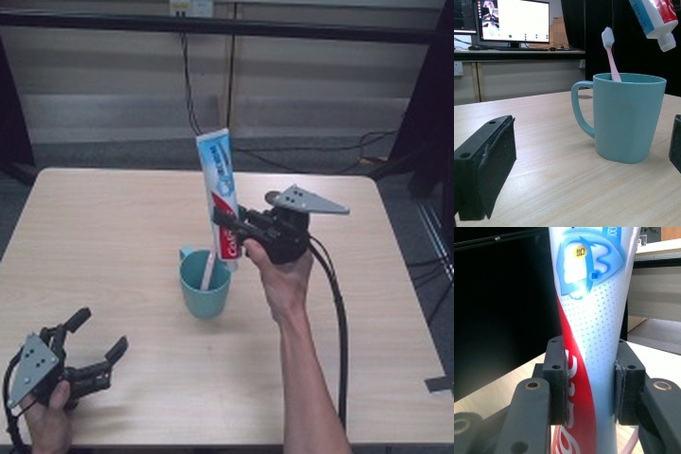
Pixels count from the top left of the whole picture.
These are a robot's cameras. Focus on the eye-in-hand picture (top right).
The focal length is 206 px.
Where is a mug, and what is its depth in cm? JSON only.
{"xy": [624, 115], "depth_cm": 22.9}
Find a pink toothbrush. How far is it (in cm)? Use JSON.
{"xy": [610, 54], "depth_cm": 29.6}
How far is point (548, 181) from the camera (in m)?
0.22
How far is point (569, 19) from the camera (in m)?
2.04
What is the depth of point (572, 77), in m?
1.90
